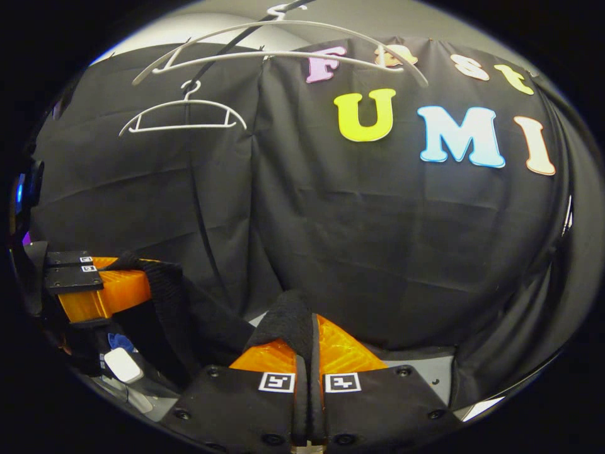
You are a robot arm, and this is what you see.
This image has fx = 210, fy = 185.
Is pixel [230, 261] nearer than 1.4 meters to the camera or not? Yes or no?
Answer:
Yes
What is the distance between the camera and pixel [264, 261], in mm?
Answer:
Roughly 1149 millimeters.
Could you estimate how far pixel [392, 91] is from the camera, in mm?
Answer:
622 millimeters from the camera.
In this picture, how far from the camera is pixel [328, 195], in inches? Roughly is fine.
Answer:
Roughly 34 inches from the viewpoint.
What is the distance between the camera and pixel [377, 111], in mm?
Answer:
688 millimeters.
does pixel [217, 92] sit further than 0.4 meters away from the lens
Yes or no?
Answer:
Yes
